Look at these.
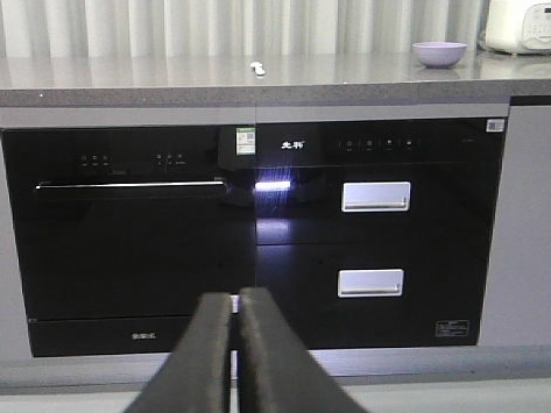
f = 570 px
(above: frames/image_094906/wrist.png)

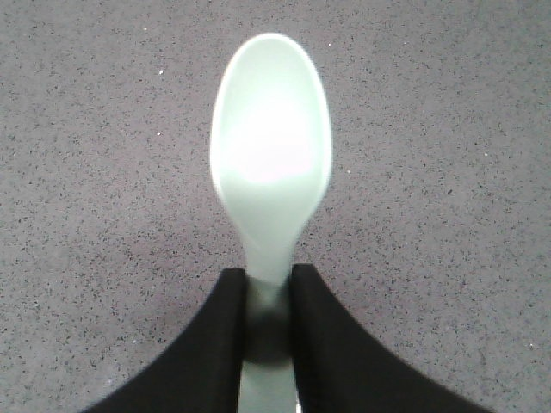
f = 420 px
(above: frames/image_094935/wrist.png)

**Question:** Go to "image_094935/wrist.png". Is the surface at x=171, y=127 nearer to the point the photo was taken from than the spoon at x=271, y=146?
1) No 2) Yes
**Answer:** 1

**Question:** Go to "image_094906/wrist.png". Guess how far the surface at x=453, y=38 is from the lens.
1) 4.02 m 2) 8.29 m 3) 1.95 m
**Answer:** 3

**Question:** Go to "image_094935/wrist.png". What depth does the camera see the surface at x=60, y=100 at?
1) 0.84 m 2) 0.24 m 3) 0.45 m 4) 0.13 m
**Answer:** 3

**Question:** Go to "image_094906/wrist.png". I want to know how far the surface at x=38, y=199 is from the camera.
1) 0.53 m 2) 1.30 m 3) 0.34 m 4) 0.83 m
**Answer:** 2

